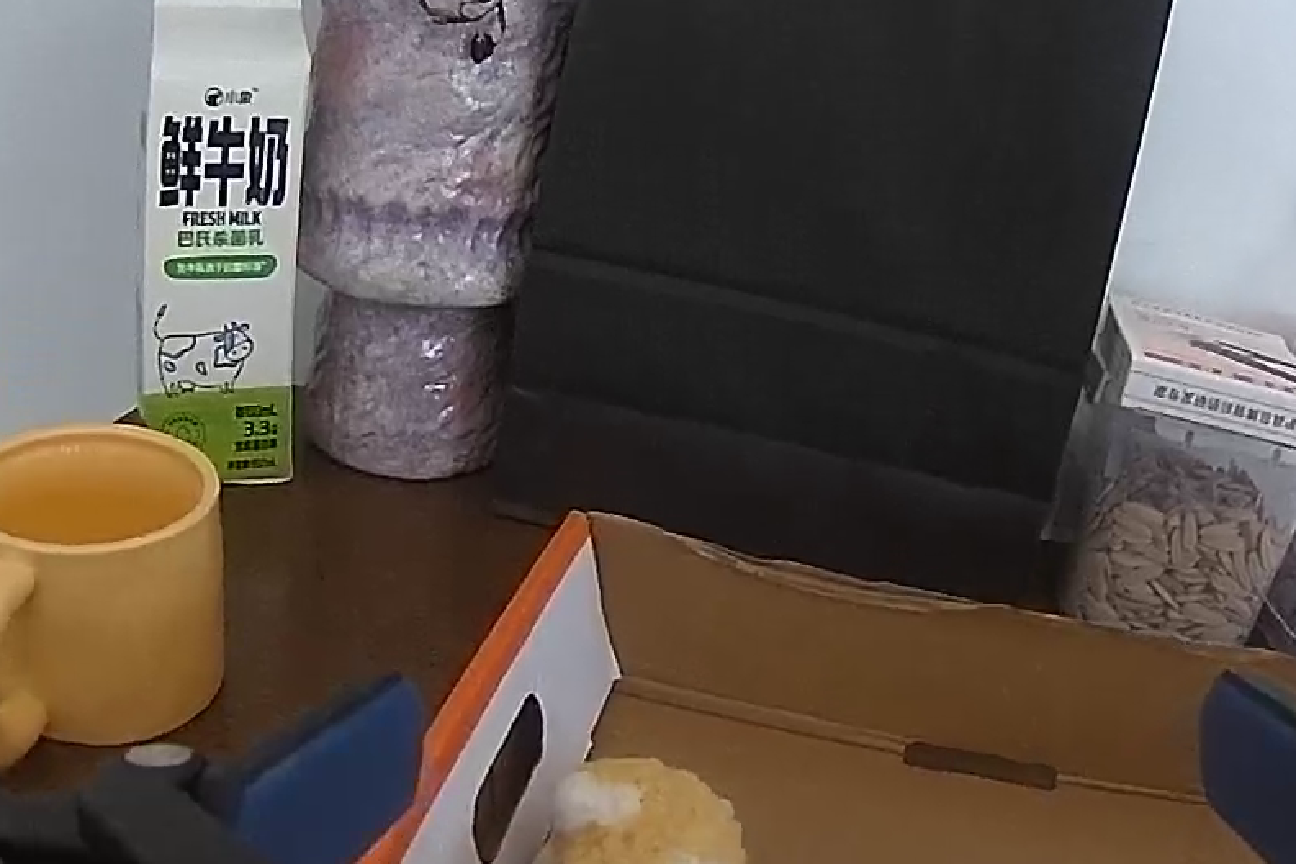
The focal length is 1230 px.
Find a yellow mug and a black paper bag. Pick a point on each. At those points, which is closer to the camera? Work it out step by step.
Yellow mug: pixel (79, 627), depth ≈ 32.0 cm
Black paper bag: pixel (851, 102), depth ≈ 50.8 cm
Compare the depths: 32.0 < 50.8
Closer: yellow mug
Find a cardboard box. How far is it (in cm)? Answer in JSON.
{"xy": [1005, 768], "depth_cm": 43.5}
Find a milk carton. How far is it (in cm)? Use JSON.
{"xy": [233, 58], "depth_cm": 46.2}
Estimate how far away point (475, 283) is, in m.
0.539
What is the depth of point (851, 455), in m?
0.547
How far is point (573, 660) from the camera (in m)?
0.393
